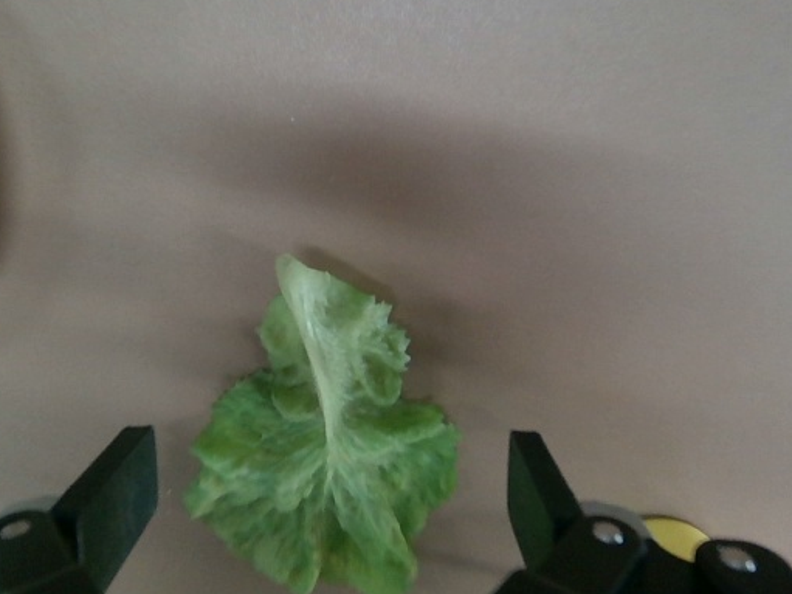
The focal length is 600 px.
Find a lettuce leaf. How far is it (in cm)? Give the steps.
Position in the image: (327, 469)
Endpoints: (225, 394), (448, 495)
Span in the image = √((448 - 225)² + (495 - 394)²) = 245 px
Actual span ≈ 11.3 cm
Distance = focal length × actual span / span in the image = 600 × 11.3 / 245 = 27.7 cm
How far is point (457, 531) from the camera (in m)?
0.29
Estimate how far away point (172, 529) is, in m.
0.29
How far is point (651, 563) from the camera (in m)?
0.10
